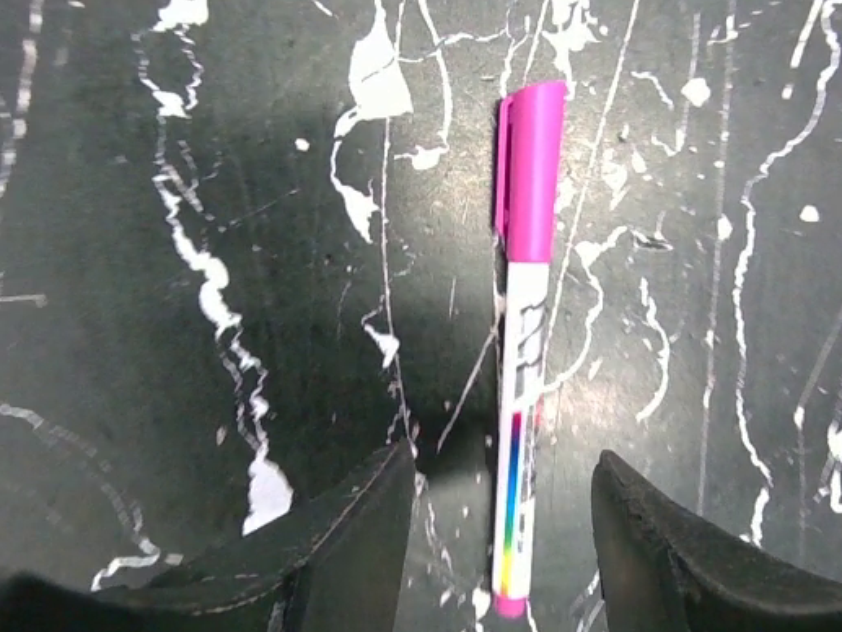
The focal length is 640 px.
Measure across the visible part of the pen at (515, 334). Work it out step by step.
Physical size ≈ 13.8 cm
Edge pixels: (496, 607), (534, 86)
Size in pixels = √((534 − 496)² + (607 − 86)²) = 522 px
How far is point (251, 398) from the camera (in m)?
0.159
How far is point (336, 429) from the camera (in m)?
0.166
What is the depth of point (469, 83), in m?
0.150
